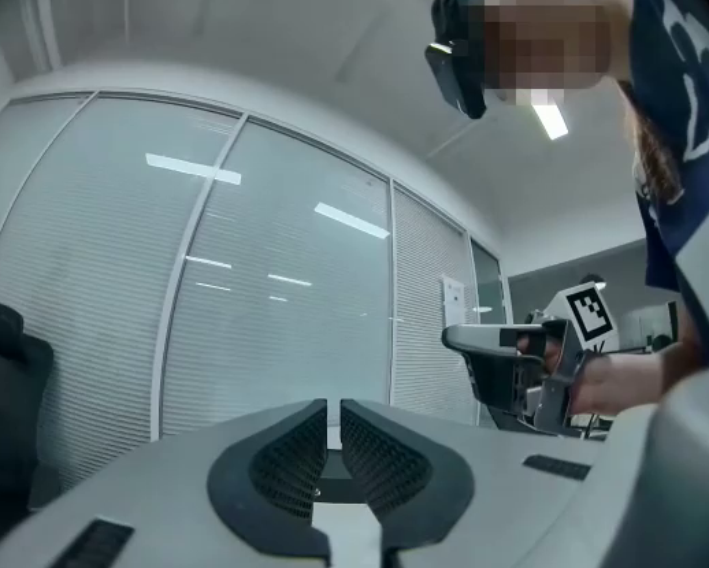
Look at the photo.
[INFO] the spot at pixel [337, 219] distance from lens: 45.6 in
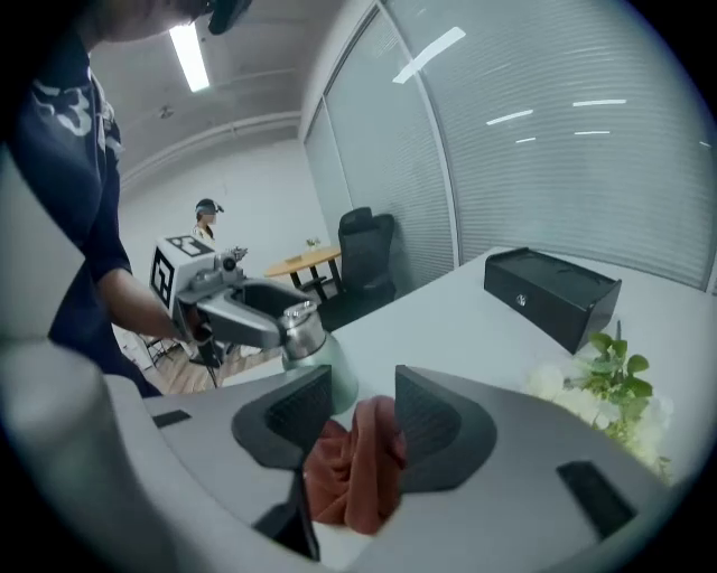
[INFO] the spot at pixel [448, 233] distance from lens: 33.4 in
